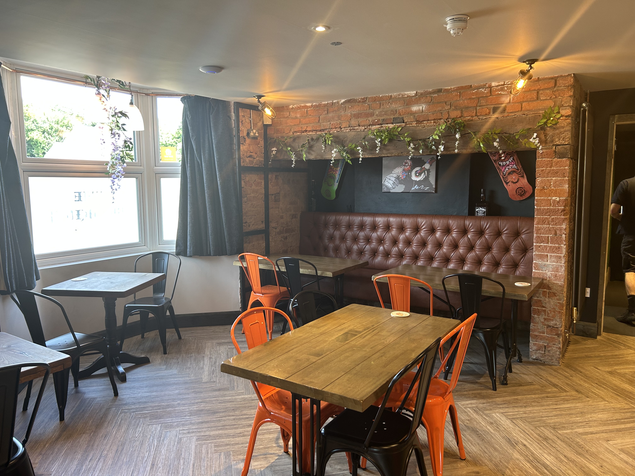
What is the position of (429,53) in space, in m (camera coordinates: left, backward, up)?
(-0.76, -3.08, 1.25)

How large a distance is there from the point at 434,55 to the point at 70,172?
3462 mm

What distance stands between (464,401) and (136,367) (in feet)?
8.97

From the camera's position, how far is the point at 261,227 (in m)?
5.39

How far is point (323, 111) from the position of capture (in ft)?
16.3

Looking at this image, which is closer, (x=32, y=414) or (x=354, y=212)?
(x=32, y=414)

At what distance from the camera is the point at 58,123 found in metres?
4.29

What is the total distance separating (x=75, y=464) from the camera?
8.52 feet

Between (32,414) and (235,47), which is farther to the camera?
(235,47)

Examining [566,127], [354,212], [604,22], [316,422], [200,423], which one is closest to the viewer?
[316,422]

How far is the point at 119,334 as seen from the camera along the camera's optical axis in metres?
4.59

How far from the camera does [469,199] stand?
194 inches

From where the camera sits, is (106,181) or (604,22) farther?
(106,181)

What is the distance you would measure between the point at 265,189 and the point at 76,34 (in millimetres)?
2939

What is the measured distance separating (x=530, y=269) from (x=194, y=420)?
3317 mm

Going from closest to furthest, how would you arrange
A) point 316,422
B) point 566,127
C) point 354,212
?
1. point 316,422
2. point 566,127
3. point 354,212

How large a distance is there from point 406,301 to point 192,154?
283 cm

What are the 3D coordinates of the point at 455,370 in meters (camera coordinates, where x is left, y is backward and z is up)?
(-0.72, -2.37, -0.69)

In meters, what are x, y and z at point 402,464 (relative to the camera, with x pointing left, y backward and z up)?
(-0.36, -1.94, -0.96)

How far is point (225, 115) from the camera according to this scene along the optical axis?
497 cm

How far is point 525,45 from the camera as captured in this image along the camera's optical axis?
9.55 feet

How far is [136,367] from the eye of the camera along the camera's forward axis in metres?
3.98

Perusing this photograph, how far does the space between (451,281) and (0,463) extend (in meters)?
3.24
